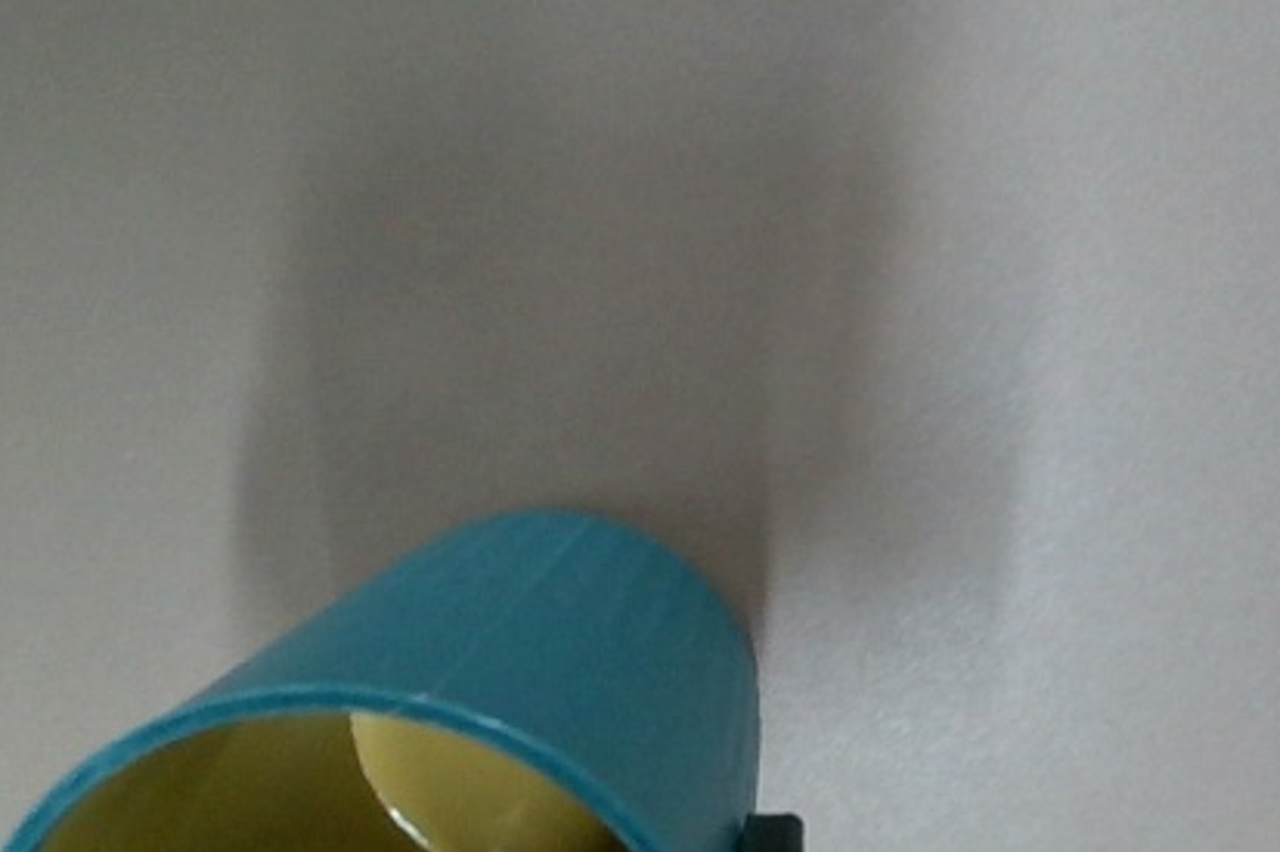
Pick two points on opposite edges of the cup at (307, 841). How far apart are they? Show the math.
Actual size ~ 7.6 cm
Endpoints: (9, 837), (734, 847)
Size in pixels = sqrt((734 - 9)**2 + (847 - 837)**2) = 725 px
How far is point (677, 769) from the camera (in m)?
0.140
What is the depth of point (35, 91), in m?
0.197
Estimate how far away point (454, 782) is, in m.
0.201
